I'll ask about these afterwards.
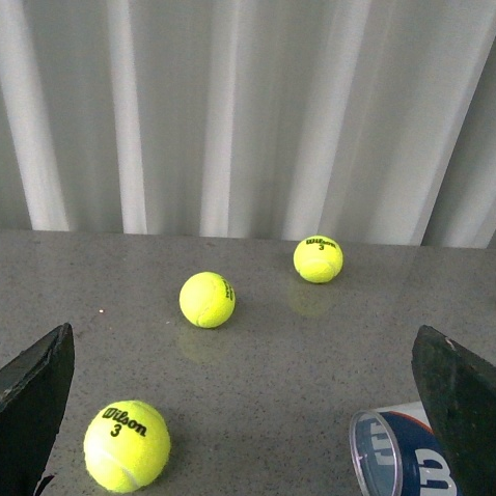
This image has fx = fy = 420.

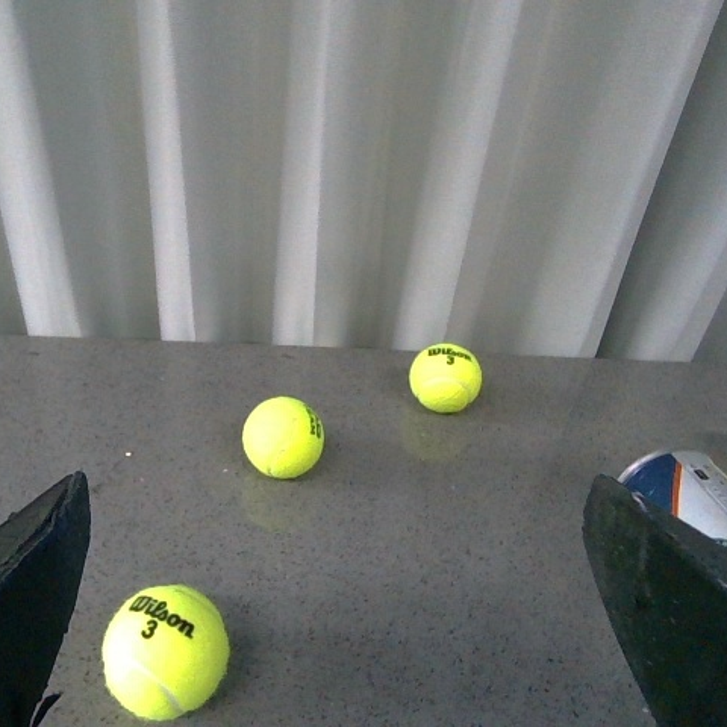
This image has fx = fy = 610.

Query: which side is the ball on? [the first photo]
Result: Left
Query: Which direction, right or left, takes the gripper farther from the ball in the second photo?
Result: Right
